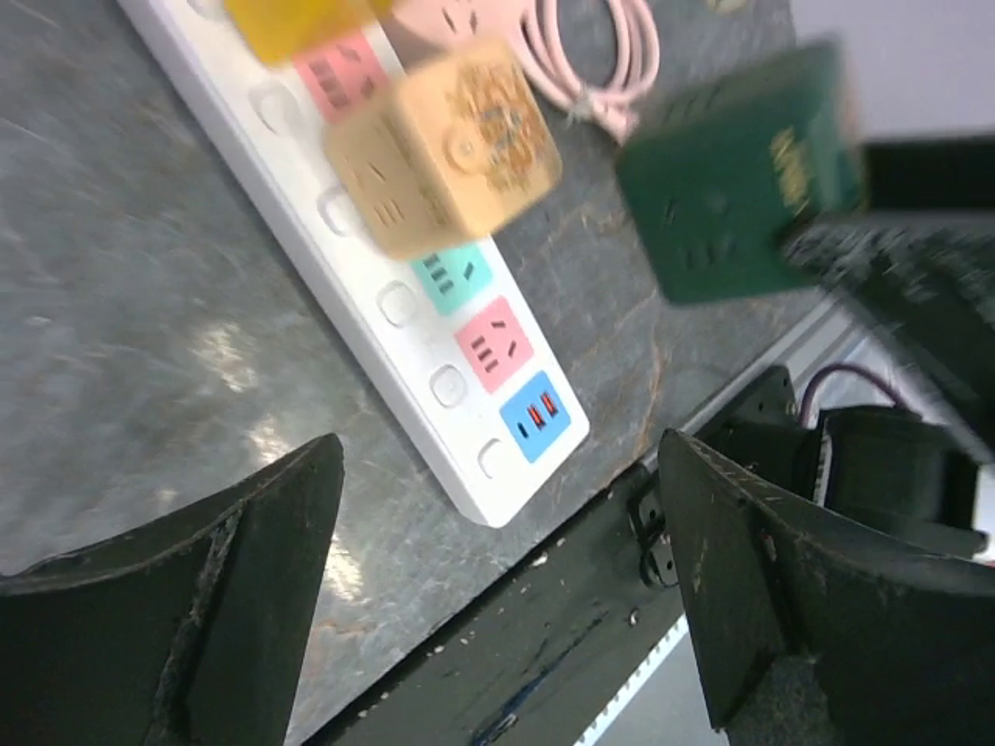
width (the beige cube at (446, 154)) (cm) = 5.3
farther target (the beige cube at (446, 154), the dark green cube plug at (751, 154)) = beige cube
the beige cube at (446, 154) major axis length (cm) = 7.5
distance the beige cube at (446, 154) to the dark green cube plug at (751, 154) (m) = 0.090
